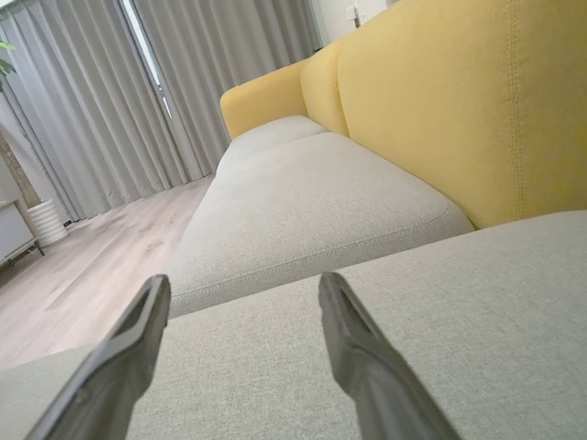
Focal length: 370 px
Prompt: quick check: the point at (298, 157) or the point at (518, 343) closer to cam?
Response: point at (518, 343)

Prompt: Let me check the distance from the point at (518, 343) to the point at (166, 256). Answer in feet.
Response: 5.8

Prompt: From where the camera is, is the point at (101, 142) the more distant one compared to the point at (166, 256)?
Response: Yes.

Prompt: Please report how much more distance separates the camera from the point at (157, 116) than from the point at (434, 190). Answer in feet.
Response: 9.3

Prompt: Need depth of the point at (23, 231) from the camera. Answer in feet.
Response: 8.5

